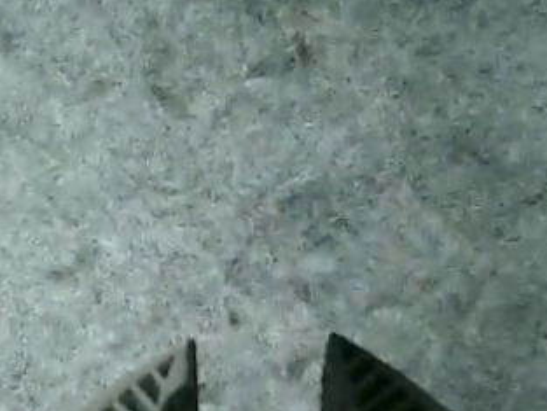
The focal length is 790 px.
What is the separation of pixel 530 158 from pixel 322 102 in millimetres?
58

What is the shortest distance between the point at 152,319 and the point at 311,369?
0.159 feet

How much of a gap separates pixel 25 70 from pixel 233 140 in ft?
0.184

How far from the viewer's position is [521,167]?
21.3cm

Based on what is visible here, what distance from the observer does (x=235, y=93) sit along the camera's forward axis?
0.207 m

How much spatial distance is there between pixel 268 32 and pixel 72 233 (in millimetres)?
76

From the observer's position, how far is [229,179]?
0.213 meters

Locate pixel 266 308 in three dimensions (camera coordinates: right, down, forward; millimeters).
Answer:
(-2, 29, 223)

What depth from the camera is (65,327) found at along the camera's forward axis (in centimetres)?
22.4

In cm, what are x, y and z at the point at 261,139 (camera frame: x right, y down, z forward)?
(-0.3, -1.8, 21.0)

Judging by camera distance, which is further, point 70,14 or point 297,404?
point 297,404

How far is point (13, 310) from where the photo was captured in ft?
0.729

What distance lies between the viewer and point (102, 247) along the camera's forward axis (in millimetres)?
217

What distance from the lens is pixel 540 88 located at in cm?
20.8

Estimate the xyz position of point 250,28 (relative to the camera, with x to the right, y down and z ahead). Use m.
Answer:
(-0.006, -0.045, 0.203)

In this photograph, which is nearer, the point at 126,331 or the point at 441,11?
the point at 441,11

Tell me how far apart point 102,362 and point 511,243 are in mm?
121

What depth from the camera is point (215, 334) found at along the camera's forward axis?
0.225m

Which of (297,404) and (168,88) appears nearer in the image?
(168,88)

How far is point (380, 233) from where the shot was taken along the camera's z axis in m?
0.217
